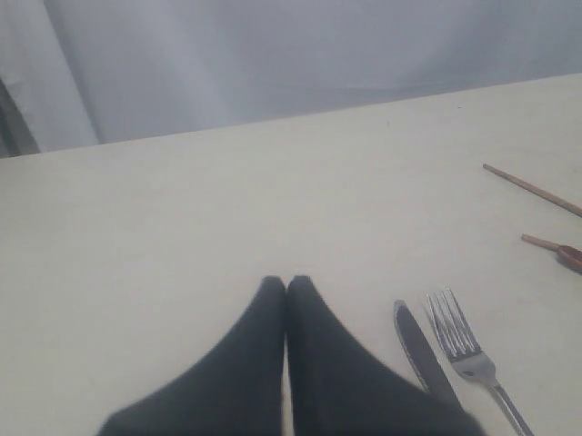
Comparing the spot at pixel <291, 124> and the spot at pixel <72, 312>, the more distant object is the spot at pixel <291, 124>.
Comparing the spot at pixel <43, 112> and the spot at pixel <297, 276>, the more distant object is the spot at pixel <43, 112>.
Comparing the spot at pixel <501, 169> and the spot at pixel <162, 100>, the more distant object is the spot at pixel <162, 100>.
The spot at pixel <254, 317> sits 9 cm from the camera.
